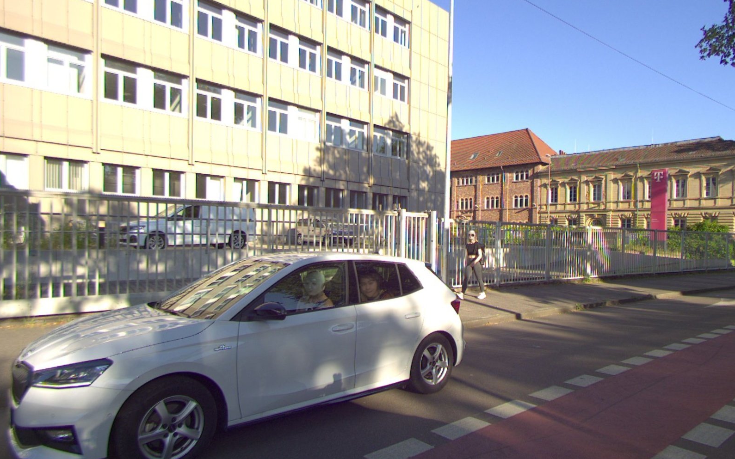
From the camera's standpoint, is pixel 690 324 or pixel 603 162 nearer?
pixel 690 324

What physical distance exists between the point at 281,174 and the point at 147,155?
8.26 metres

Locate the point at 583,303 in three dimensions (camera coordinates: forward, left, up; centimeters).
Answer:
(1091, -527, -174)

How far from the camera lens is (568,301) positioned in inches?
432

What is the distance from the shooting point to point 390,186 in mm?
37851

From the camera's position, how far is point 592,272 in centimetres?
1606

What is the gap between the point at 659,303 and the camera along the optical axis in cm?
1148

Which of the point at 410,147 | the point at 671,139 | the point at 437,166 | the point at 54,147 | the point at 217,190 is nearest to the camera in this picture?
the point at 54,147

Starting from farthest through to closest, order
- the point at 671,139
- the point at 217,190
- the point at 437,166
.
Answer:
the point at 671,139
the point at 437,166
the point at 217,190

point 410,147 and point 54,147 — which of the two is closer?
point 54,147

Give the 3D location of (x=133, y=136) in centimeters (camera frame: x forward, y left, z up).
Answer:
(2486, 1226, 472)

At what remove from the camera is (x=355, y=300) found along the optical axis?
494 centimetres

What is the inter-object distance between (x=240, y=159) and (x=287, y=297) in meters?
25.3

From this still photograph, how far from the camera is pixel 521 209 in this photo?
6225cm

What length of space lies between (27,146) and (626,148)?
194ft

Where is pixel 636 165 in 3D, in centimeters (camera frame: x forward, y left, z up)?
(5167, -3093, 711)

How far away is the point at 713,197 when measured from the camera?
4618 centimetres

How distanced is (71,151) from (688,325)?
2552 centimetres

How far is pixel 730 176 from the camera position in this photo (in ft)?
148

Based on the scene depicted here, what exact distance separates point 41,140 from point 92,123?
2.27m

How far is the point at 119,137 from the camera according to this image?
24.3 meters

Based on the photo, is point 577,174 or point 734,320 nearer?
point 734,320

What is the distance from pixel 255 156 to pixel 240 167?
1.30 metres
